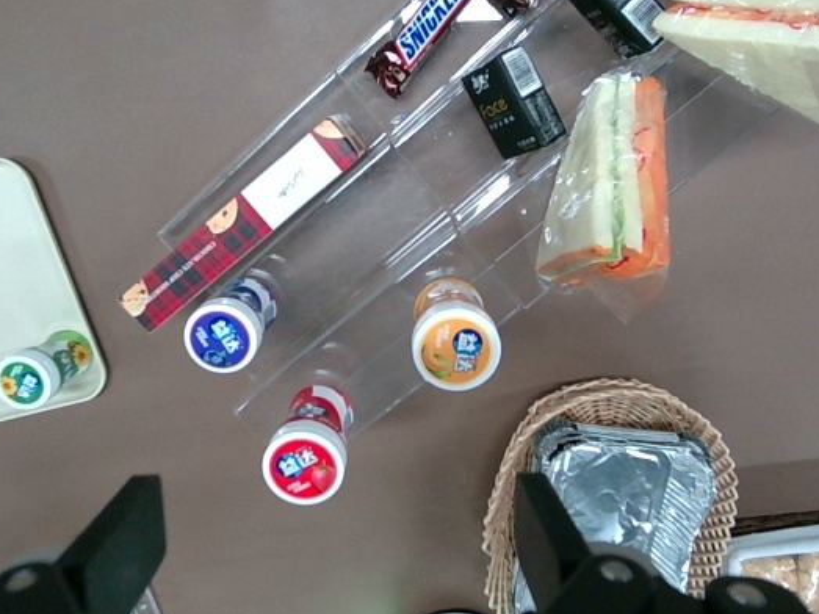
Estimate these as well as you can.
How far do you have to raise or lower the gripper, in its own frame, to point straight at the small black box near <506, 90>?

up 145 mm

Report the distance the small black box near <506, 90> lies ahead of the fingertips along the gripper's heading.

287 mm

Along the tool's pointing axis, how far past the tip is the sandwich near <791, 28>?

203 mm

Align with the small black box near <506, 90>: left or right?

right

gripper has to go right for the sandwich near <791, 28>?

yes

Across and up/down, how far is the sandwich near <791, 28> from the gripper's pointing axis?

right 237 mm, up 165 mm

